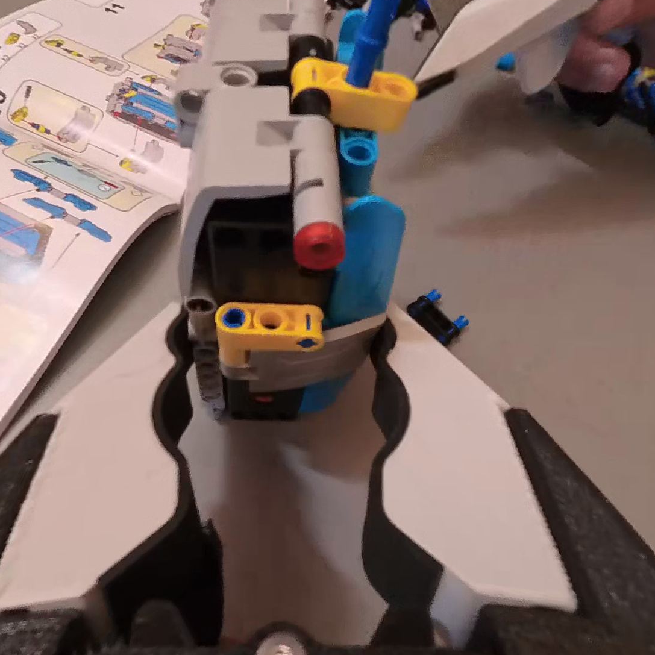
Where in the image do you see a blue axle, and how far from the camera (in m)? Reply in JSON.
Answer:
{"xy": [373, 26], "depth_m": 0.085}

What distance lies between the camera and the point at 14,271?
0.169 m

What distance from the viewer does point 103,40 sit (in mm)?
244

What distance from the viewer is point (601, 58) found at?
0.237 meters

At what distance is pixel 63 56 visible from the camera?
0.747ft

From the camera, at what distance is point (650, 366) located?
8.91 inches

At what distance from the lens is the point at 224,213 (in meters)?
0.084

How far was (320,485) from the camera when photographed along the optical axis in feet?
0.552

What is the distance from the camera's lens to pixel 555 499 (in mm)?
77
